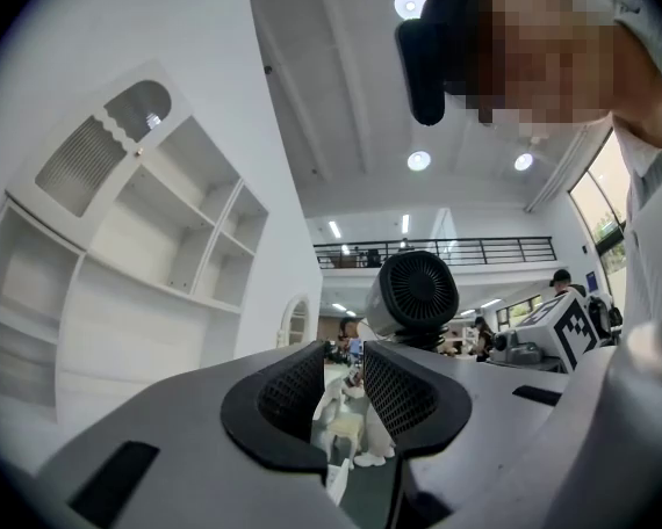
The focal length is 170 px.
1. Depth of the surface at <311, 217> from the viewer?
About 5.775 m.
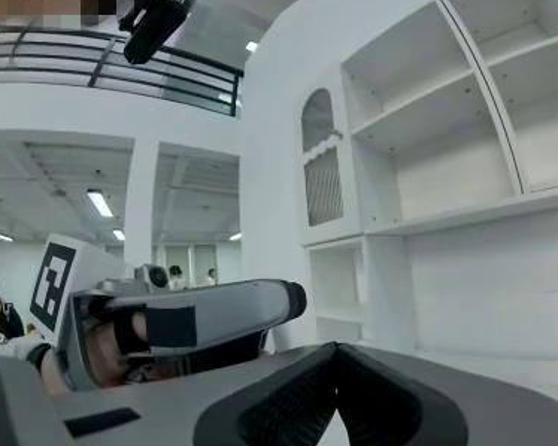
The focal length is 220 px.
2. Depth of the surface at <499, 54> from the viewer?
About 0.410 m.
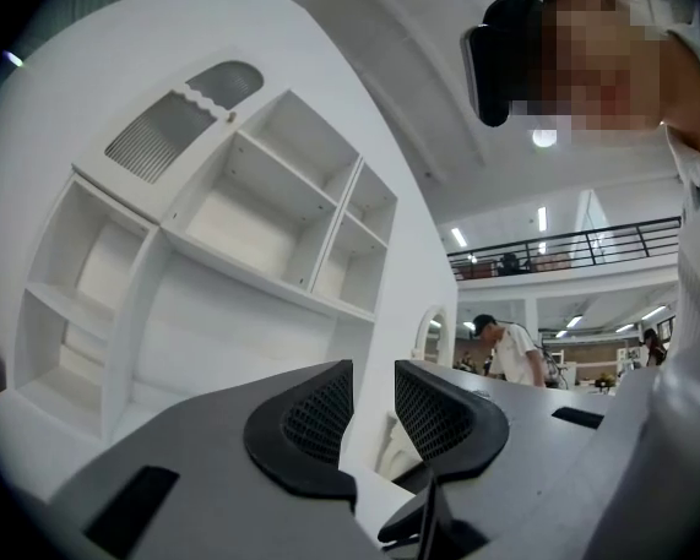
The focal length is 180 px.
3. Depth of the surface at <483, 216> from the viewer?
About 4.218 m.
